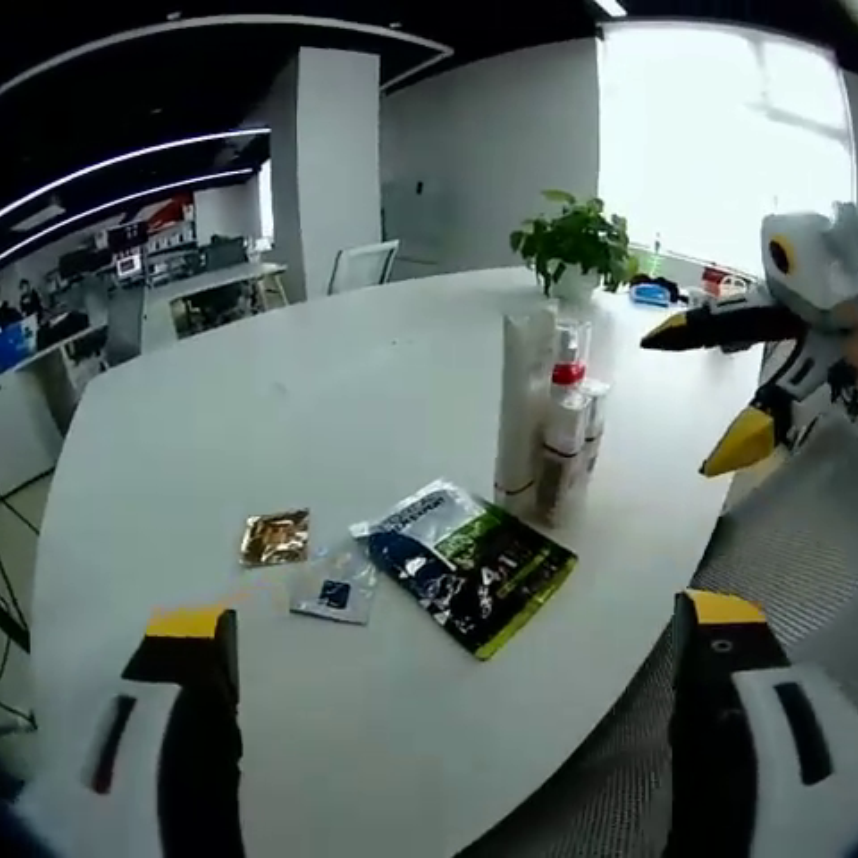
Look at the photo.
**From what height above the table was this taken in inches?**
9.6 inches

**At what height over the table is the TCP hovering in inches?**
5.3 inches

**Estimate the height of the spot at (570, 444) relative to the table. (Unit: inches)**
3.6 inches

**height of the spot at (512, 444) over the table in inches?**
3.2 inches

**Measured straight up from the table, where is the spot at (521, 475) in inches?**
2.0 inches

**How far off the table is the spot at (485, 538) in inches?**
0.0 inches

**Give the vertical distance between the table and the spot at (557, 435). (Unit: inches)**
3.7 inches

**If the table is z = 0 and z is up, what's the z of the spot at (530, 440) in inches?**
3.3 inches

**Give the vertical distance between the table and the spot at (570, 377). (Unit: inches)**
4.9 inches

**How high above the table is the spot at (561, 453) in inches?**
3.2 inches

